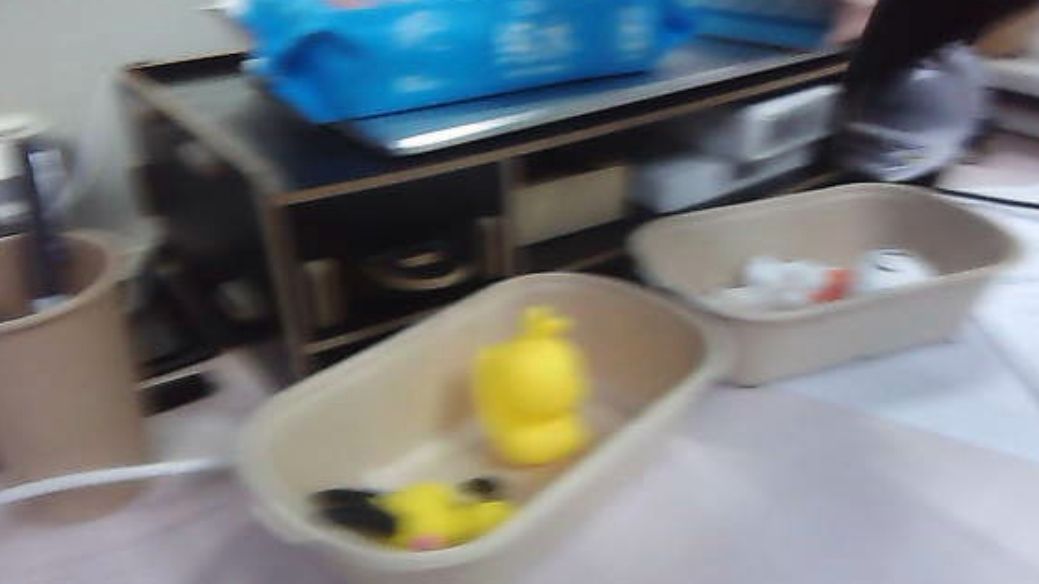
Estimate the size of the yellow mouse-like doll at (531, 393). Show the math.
True size ≈ 5.3 cm
Edges: (520, 332), (544, 463)
Apparent size = √((544 − 520)² + (463 − 332)²) = 133 px
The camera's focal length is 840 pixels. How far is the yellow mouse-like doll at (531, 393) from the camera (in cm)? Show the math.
Distance from the camera = focal length × true size ÷ apparent size = 840 × 5.3 ÷ 133 = 33.5 cm
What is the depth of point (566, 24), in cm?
36.8
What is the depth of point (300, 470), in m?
0.299
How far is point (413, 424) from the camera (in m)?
0.339
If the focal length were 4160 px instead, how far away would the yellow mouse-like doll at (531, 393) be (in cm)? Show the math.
Distance from the camera = focal length × true size ÷ apparent size = 4160 × 5.3 ÷ 133 = 165.8 cm
